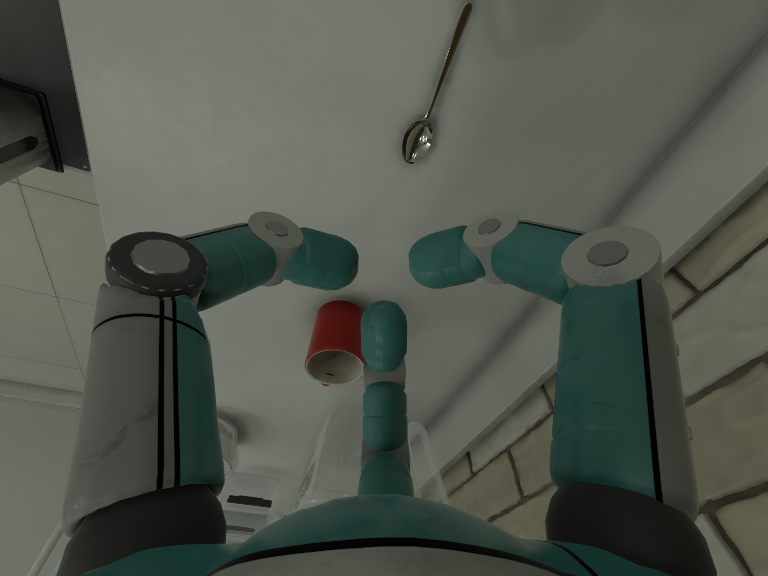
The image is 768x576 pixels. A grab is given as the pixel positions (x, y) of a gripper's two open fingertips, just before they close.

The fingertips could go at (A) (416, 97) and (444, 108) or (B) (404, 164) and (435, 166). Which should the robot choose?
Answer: A

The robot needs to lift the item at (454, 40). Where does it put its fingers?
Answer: [[418, 99], [442, 108]]

